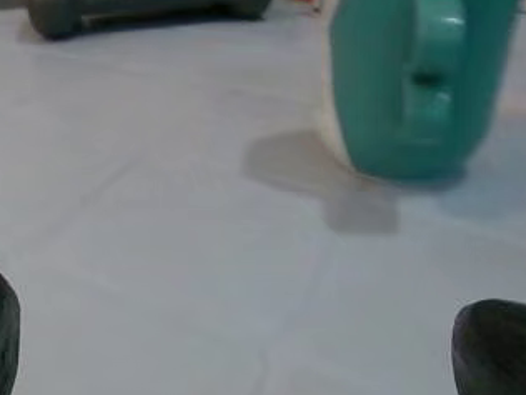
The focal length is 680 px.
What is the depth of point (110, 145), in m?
0.35
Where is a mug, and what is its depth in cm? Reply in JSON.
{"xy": [423, 9], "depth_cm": 23.9}
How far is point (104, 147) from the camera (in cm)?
35.1
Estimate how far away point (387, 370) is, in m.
0.21
